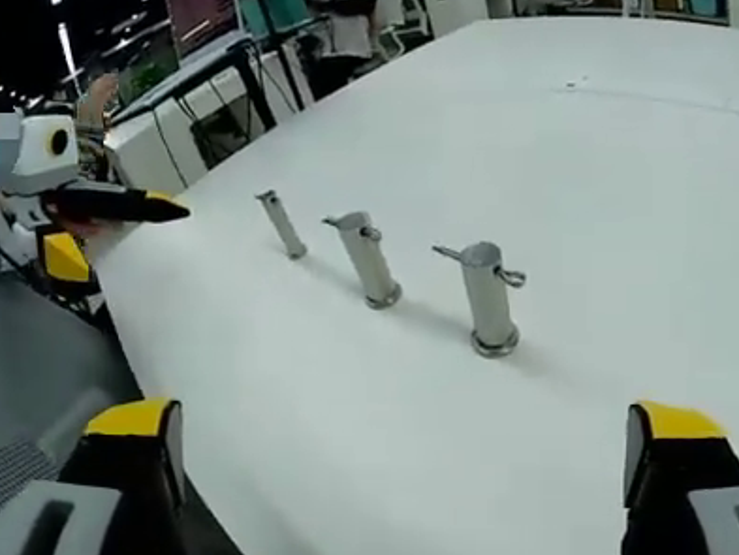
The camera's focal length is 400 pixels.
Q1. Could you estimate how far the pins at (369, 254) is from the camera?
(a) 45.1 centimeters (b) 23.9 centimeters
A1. b

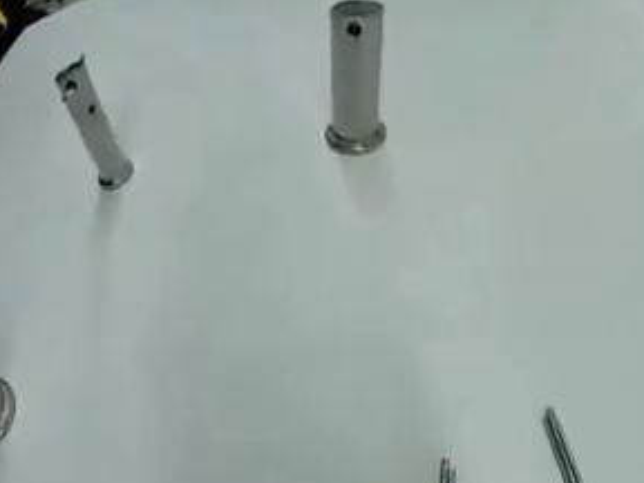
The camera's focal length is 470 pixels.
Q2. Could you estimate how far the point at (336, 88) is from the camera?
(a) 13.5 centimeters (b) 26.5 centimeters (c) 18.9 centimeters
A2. c

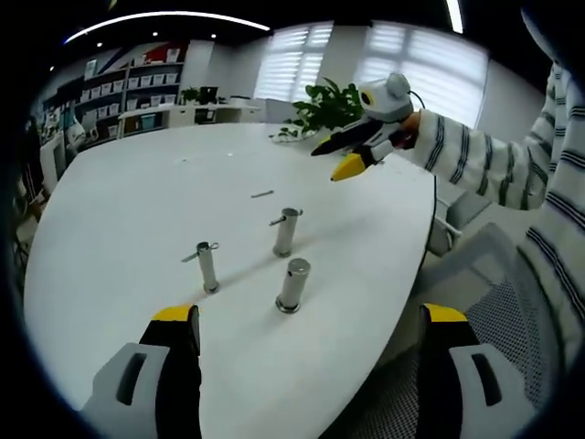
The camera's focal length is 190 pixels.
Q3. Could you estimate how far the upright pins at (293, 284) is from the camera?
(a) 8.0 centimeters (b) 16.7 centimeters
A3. b

